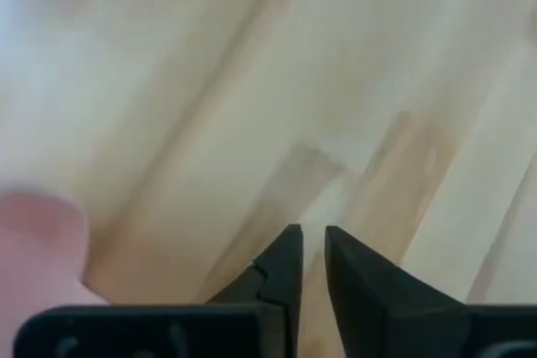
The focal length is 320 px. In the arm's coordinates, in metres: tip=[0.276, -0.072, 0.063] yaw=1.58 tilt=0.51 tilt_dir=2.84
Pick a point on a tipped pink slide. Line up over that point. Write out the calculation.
Tipped pink slide: pixel (13, 248)
Where the gripper would land: (281, 234)
Error right in the image ≈ -0.136 m
Error up in the image ≈ -0.006 m
Image right, in the arm's axes = (cos(yaw), sin(yaw)) = (cos(1.58), sin(1.58)) = (-0.009, 1.000)
Image up, in the arm's axes = (-sin(yaw), cos(yaw)) = (-1.000, -0.009)
Move = error right × image right + error up × image up = -0.136 × (-0.009, 1.000) + (-0.006) × (-1.000, -0.009) = (0.007, -0.136) m
Goal = tip + move = (0.276, -0.072) + (0.007, -0.136) = (0.283, -0.208) m
Distance to move = √(0.007² + (-0.136)²) = 0.136 m
Lined up before moving (within 0.02 m)? 0.136 ≥ 0.02, so no
